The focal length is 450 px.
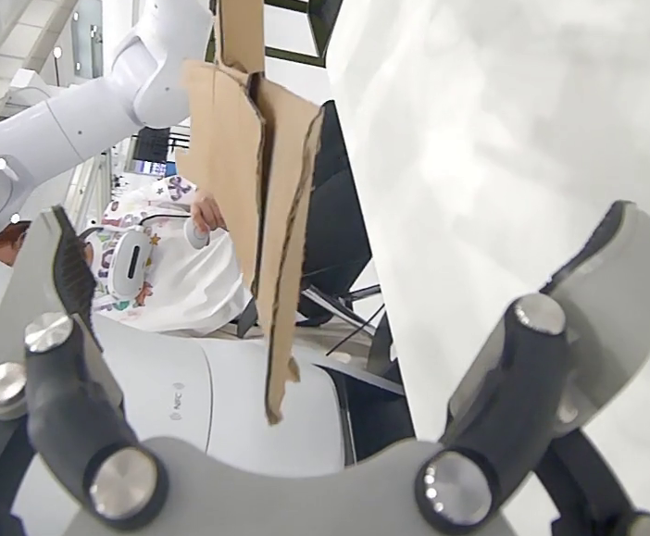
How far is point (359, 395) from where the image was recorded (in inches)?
26.22

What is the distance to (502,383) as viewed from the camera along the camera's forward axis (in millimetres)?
73

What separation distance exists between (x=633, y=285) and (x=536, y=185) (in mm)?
231

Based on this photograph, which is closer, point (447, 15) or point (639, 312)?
point (639, 312)

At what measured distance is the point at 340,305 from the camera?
99.9cm

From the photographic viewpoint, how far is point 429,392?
0.418 metres

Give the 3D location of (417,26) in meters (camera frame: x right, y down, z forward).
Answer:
(0.095, -0.245, 0.416)

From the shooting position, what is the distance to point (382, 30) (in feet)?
1.620

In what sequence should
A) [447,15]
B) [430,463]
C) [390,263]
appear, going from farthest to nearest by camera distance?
[390,263], [447,15], [430,463]

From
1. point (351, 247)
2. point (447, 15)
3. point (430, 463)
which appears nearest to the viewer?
point (430, 463)

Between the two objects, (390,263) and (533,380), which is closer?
(533,380)

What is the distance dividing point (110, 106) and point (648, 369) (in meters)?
0.597

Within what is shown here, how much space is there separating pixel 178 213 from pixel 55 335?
3.325ft

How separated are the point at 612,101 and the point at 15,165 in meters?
0.605

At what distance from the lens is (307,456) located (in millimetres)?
550

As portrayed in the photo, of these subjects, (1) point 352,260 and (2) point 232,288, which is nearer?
(1) point 352,260

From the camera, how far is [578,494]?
0.259 feet

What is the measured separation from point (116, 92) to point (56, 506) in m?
0.454

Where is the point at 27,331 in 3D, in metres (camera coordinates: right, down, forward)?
(-0.054, 0.012, 0.080)

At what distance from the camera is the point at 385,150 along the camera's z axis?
49.6cm

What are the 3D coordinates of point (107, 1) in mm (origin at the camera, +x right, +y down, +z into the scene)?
(-2969, -3564, 5284)

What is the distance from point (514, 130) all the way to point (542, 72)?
0.044 metres

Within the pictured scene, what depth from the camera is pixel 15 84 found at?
15.588 feet
